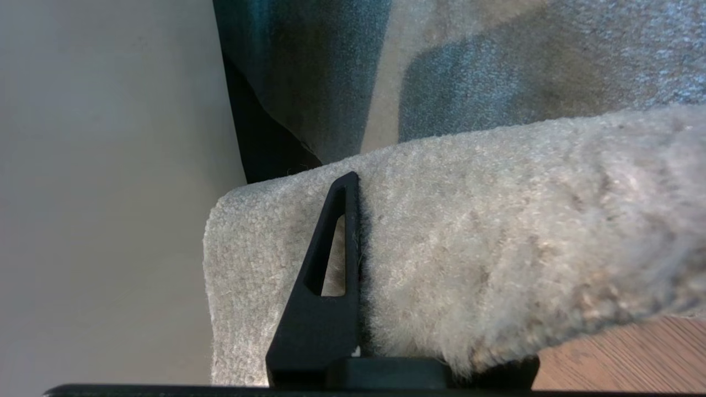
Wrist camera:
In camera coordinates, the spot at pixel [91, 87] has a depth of 15 centimeters.
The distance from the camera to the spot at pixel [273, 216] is 17 centimeters.
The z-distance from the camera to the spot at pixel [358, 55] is 30 centimeters.
